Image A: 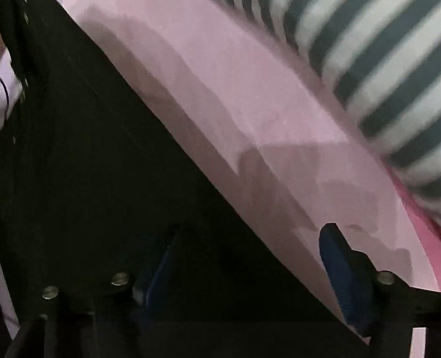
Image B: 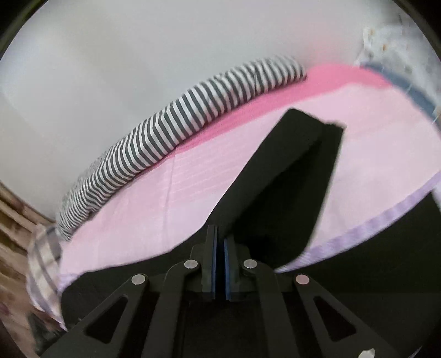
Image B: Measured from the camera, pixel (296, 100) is 28 cm away.
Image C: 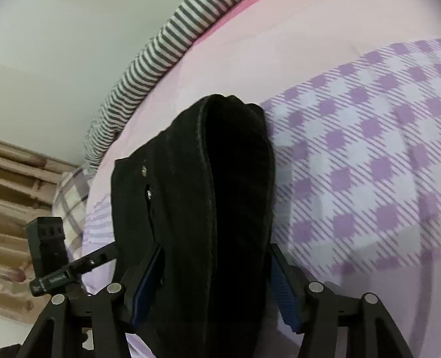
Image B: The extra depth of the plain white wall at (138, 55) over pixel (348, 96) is 8 cm.
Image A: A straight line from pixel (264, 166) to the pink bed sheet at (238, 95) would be 5 cm long.
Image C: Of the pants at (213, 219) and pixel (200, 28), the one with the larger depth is pixel (200, 28).
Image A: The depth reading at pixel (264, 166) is 15 cm.
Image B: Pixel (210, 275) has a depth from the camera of 7 cm.
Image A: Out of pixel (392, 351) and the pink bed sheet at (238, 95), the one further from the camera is the pink bed sheet at (238, 95).
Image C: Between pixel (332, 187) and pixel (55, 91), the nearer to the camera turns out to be pixel (332, 187).
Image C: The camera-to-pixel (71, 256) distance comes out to 69 cm.
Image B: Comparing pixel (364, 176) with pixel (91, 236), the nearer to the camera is pixel (364, 176).
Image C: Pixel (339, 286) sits 8 cm from the camera.
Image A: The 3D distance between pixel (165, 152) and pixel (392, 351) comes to 16 cm.
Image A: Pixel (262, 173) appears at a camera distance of 15 cm.
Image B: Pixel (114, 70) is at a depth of 31 cm.
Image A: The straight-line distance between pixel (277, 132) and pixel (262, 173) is 3 cm.
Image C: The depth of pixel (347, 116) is 11 cm.
